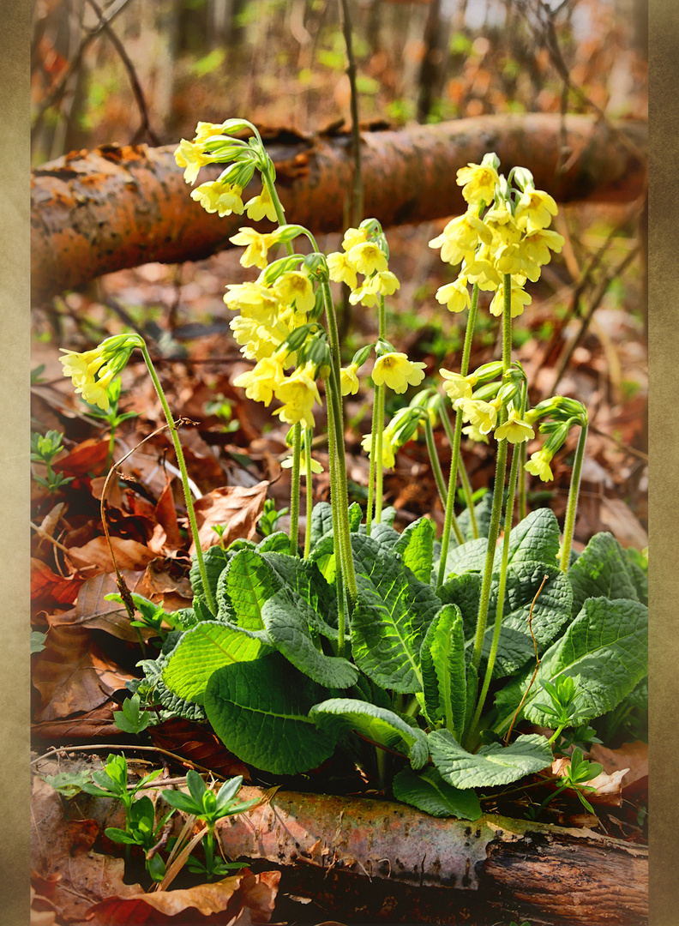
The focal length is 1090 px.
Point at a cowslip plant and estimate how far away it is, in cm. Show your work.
Pixel: (365, 580)
Opposite edges: (243, 119), (443, 814)
Apparent span = √((443 - 243)² + (814 - 119)²) = 723 px
Real span ≈ 26.3 cm
Depth = focal length × real span / apparent span = 1090 × 26.3 / 723 = 39.7 cm
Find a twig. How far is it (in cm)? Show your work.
Pixel: (537, 661)
Opposite edges: (505, 744), (545, 576)
Apparent span = √((545 - 505)² + (744 - 576)²) = 173 px
Real span ≈ 6.5 cm
Depth = focal length × real span / apparent span = 1090 × 6.5 / 173 = 41.0 cm
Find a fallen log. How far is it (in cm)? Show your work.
Pixel: (313, 187)
Opposite edges: (31, 224), (646, 141)
Apparent span = √((646 - 31)² + (224 - 141)²) = 621 px
Real span ≈ 37.8 cm
Depth = focal length × real span / apparent span = 1090 × 37.8 / 621 = 66.3 cm
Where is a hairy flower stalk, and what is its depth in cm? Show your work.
Pixel: (456, 444)
Opposite edges: (439, 586), (475, 284)
Apparent span = √((475 - 439)² + (586 - 284)²) = 304 px
Real span ≈ 11.3 cm
Depth = focal length × real span / apparent span = 1090 × 11.3 / 304 = 40.5 cm
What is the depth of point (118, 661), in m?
0.449
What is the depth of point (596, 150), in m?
0.783
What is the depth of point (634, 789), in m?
0.426
